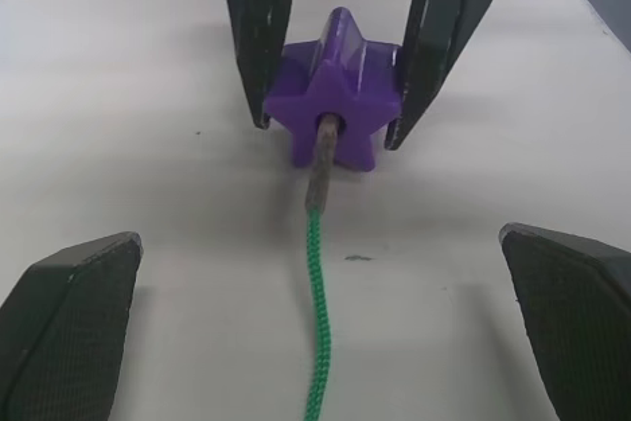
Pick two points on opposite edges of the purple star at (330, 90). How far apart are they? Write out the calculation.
Actual span: about 3.0 cm
Edge pixels: (278, 72), (398, 115)
Apparent span = sqrt((398 - 278)^2 + (115 - 72)^2) = 127 px
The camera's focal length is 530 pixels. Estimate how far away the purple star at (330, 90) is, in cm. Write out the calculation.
Depth = focal length * actual span / apparent span = 530 * 3.0 / 127 = 12.5 cm
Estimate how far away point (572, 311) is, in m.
0.08
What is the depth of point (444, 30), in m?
0.11
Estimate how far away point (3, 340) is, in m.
0.06
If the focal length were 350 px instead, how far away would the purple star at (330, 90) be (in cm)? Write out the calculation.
Depth = focal length * actual span / apparent span = 350 * 3.0 / 127 = 8.3 cm
